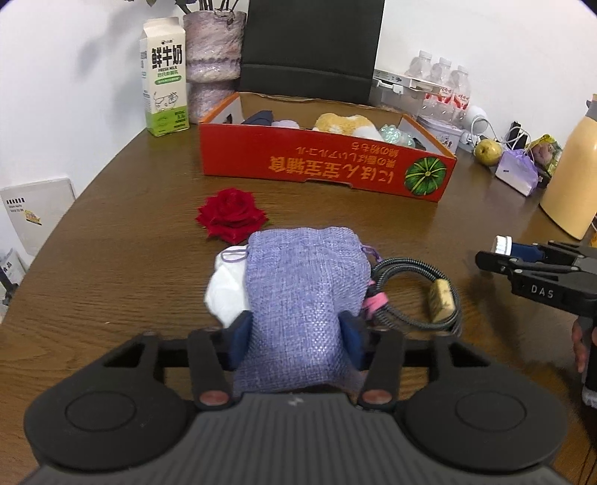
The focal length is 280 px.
Q1. Need the closer of the spot at [263, 36] and the spot at [112, 212] to the camera. Format: JSON
A1. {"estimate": "spot at [112, 212]"}

Q2. Tell me the distance from the viewpoint to the spot at [125, 285]. I need it in cm. Format: JSON
A2. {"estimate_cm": 19.5}

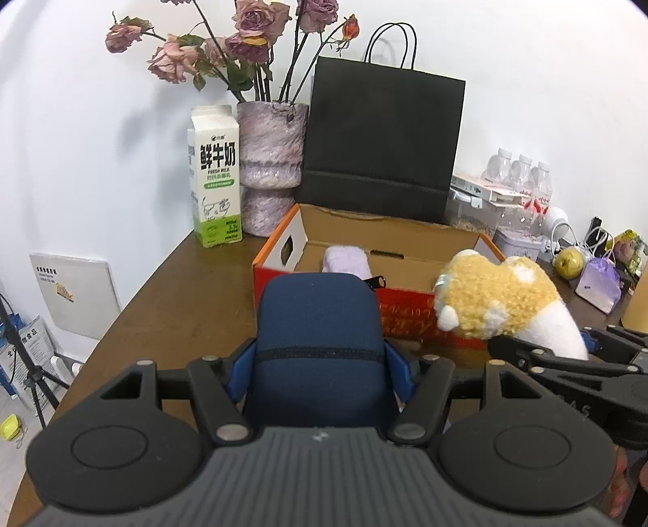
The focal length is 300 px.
Q3. Need the closer of the spot at [491, 318] and the spot at [498, 175] to the camera. Format: JSON
A3. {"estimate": "spot at [491, 318]"}

Q4. Tell me the distance from the viewpoint to the spot at [331, 146]. I need it in cm. Format: JSON
A4. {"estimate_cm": 46.7}

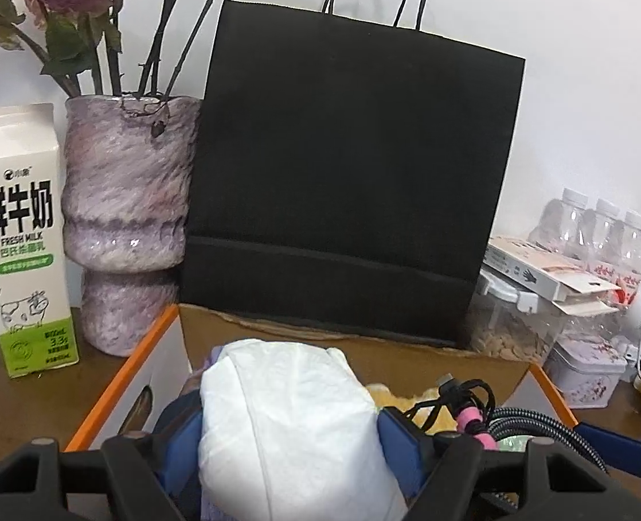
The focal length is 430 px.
Q5. Need the closer of the spot at [429, 343] and the spot at [458, 70] to the camera. Format: JSON
A5. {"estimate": "spot at [458, 70]"}

Q6. Tell me the distance from the viewpoint to the spot at [391, 479]. I need it in cm. Format: JSON
A6. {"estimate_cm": 12.3}

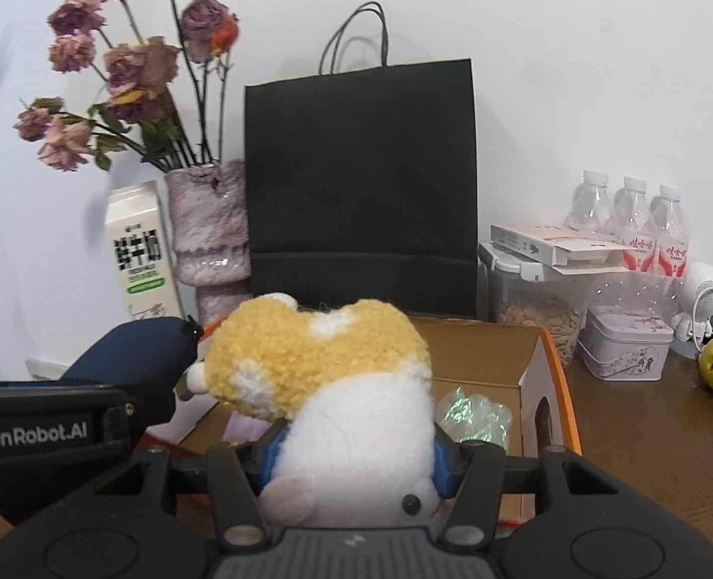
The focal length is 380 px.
Q7. Need the closer of the spot at [560, 290] and the spot at [245, 213] to the camera. Format: JSON
A7. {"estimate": "spot at [560, 290]"}

Q8. Tell me the distance from the viewpoint to the spot at [594, 375]. I need it in cm. Format: JSON
A8. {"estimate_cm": 35.6}

